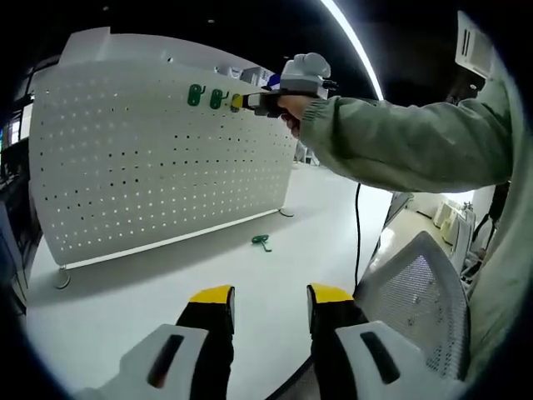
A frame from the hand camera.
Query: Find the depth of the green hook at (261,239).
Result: 42.5 centimetres.
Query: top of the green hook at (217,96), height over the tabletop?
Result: 32.9 centimetres.
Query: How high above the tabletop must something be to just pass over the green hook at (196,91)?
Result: 33.2 centimetres.
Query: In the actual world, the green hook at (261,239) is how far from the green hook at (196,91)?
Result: 36.2 centimetres.
